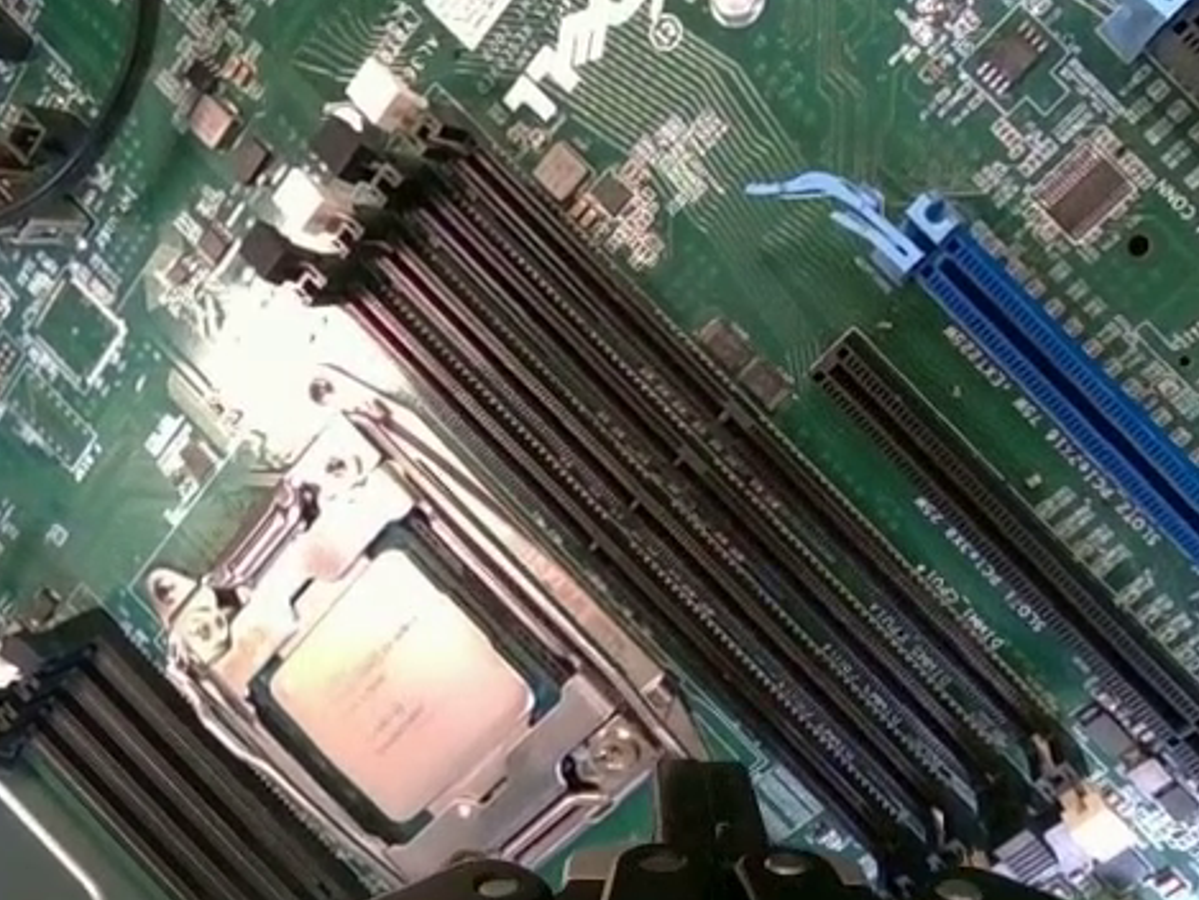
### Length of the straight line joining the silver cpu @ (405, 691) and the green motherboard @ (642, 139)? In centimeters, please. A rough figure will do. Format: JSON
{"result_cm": 10}

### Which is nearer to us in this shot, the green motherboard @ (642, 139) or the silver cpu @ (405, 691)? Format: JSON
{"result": "green motherboard"}

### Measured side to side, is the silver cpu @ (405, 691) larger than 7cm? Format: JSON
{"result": false}

